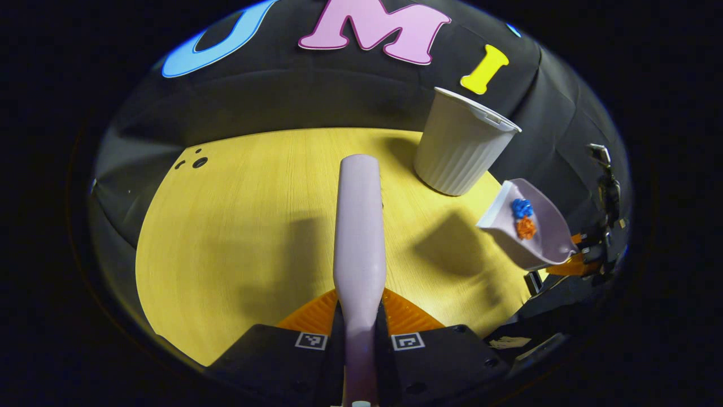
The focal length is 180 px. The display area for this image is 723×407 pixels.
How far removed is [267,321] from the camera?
175 millimetres

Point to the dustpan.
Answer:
(528,232)

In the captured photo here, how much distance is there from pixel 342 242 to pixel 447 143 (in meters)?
0.308

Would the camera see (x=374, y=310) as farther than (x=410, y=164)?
No

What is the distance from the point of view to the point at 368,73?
13.36 inches

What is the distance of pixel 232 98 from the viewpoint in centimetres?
29.4

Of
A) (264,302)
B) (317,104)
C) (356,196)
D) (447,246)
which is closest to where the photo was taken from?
(356,196)

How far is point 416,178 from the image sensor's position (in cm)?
42.7

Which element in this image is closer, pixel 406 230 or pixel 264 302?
pixel 264 302

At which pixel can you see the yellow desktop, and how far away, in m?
(243, 226), 0.268 m

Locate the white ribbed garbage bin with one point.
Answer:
[461, 149]

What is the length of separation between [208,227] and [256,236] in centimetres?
11.6

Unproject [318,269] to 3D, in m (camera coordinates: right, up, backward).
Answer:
(-0.061, -0.105, -0.245)

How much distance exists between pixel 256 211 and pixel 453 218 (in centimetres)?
39.7

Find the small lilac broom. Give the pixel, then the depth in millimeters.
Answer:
[358,226], 115 millimeters

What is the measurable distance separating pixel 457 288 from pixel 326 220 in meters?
0.268

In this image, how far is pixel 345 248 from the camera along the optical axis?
0.359ft

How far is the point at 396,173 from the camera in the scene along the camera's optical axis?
429mm

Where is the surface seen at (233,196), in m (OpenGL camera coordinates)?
(-0.263, 0.024, -0.307)

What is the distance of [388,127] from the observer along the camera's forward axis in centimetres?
56.8

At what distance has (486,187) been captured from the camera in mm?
462
